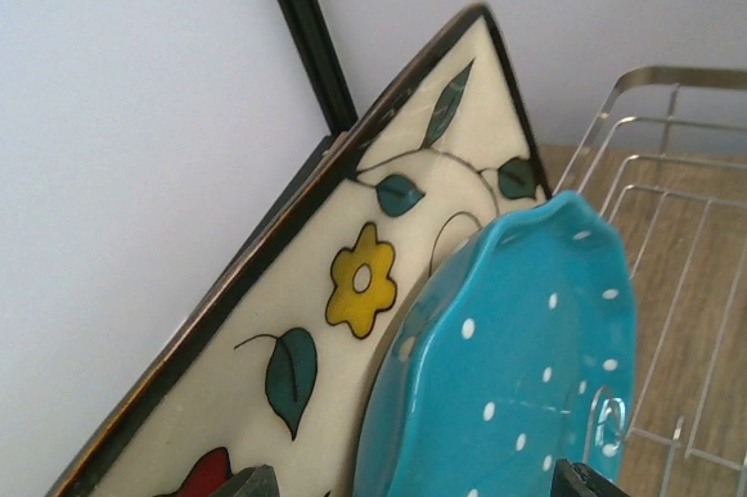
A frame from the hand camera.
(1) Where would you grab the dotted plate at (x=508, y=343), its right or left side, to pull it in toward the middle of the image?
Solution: left
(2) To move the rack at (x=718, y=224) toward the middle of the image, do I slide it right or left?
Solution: left
